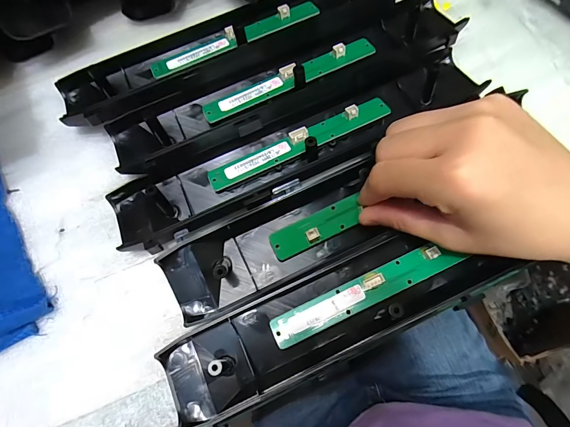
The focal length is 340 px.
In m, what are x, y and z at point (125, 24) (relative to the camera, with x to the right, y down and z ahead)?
(-0.133, -0.158, 0.285)

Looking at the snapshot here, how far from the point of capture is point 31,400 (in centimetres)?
20.9

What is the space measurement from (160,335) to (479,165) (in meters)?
0.203

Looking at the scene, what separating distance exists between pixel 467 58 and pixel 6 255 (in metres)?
0.369

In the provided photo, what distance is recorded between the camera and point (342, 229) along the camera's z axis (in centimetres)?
22.8

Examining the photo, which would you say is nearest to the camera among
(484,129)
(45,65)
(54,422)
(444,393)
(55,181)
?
(484,129)

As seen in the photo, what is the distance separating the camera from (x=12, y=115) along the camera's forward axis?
260 millimetres

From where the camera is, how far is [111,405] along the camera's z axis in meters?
0.211

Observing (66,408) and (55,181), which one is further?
(55,181)

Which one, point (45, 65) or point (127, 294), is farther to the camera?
point (45, 65)

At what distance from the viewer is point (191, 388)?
205mm

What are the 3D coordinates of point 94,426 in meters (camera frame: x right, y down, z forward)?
(-0.117, 0.131, 0.209)

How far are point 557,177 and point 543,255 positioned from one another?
39 mm

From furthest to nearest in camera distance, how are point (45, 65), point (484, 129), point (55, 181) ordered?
point (45, 65) > point (55, 181) > point (484, 129)

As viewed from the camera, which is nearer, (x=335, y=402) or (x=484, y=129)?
(x=484, y=129)

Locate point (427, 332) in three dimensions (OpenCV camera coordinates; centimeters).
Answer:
(16.3, 13.7, 39.1)

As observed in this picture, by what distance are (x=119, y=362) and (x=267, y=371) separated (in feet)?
0.304

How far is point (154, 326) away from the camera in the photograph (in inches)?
8.62

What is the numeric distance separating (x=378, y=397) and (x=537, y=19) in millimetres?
396

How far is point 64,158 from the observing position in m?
0.251

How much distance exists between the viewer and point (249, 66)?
0.876 ft

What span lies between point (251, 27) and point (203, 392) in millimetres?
263

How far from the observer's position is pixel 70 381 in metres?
0.211
